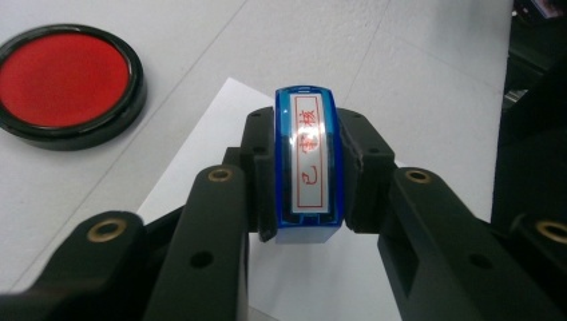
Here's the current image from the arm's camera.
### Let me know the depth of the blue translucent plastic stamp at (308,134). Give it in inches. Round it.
It's 3 inches away.

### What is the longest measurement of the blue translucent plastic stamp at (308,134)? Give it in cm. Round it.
Roughly 5 centimeters at its longest.

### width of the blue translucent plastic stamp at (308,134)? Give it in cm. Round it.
I'd estimate 2 centimeters.

